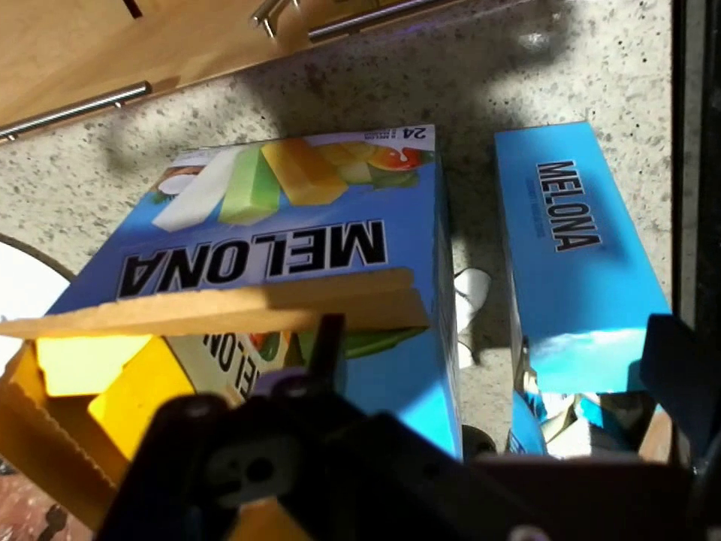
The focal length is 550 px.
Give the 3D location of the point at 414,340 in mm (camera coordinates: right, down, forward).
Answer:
(24, 31, 248)

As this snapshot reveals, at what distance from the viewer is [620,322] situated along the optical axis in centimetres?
23.6

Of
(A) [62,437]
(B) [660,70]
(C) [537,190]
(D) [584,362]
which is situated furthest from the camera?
(B) [660,70]

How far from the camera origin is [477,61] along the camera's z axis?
1.222 feet

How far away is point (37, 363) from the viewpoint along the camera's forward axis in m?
0.285

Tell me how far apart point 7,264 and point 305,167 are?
0.359 m

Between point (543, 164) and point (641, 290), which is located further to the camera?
point (543, 164)

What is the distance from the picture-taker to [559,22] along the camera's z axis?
1.143 feet

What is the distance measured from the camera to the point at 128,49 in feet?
3.214

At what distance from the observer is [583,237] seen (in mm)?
287

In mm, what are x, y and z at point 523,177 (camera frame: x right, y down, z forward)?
(104, -59, 345)

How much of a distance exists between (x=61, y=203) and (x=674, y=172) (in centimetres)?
50.9

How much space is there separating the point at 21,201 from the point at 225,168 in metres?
0.232

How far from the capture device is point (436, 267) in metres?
0.292

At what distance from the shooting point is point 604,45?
1.159 ft

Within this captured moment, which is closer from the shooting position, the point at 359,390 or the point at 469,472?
the point at 469,472

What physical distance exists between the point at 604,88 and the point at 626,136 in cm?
4.2

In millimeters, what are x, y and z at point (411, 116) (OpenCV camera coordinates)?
(38, -114, 406)

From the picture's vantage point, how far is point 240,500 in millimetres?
114

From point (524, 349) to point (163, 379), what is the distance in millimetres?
177

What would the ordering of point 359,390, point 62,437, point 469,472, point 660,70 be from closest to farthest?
point 469,472, point 359,390, point 62,437, point 660,70

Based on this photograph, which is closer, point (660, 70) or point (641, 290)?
point (641, 290)

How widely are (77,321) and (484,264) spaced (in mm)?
331
